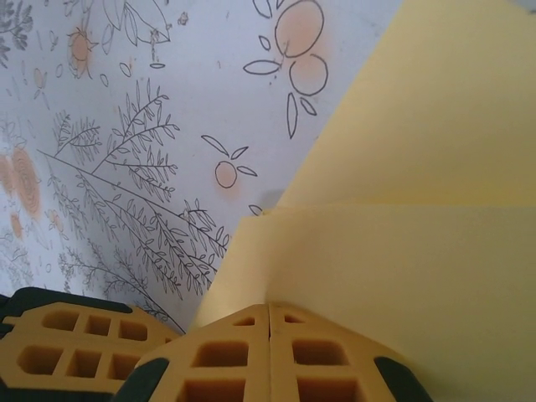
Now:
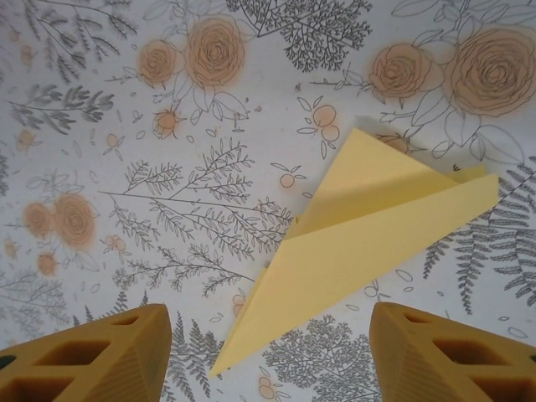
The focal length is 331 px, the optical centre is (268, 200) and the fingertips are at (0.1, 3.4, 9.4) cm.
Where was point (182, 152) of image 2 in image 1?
[97, 101]
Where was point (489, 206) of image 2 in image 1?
out of view
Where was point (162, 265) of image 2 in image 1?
[93, 265]
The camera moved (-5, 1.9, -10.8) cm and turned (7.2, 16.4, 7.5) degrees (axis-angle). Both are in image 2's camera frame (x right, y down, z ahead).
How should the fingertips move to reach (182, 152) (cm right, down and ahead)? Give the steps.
Match in image 1: (97, 101)
Lens distortion: small
Corrected for the turn = (97, 101) rotated by (-7.2, -16.4, -7.5) degrees = (-53, 162)
Disparity in x = -53 - 182 = -235 px
Pixels from centre = -53 - 268 = -321 px
Depth = (focal length × move right - pixels from centre × move ahead) / disparity = (331 × (-5) - (-321) × (-10.8)) / (-235) = (-1655 - 3466.8) / (-235) = -5121.8 / (-235) = 21.8 cm
Right of the camera = (x - centre x) × depth / focal length = (182 - 268) × 21.8 / 331 = -5.7 cm
Down from the camera = (y - centre y) × depth / focal length = (152 - 200) × 21.8 / 331 = -3.2 cm
Offset = (right, down, depth) - fingertips = (-5.7, -3.2, 21.8) - (0.1, 3.4, 9.4) = (-5.8, -6.6, 12.4) cm
Would closing now pinch that exact spot? no
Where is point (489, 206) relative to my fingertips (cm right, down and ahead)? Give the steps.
Match in image 1: out of view, so can't triangulate
Estimated depth ≈ 15.4 cm
Right of the camera = (x - centre x) × depth / focal length = (489 - 268) × 15.4 / 331 = 10.3 cm
Down from the camera = (y - centre y) × depth / focal length = (206 - 200) × 15.4 / 331 = 0.3 cm
Offset = (right, down, depth) - fingertips = (10.3, 0.3, 15.4) - (0.1, 3.4, 9.4) = (10.2, -3.1, 6.0) cm
Would closing now pinch that exact spot? no
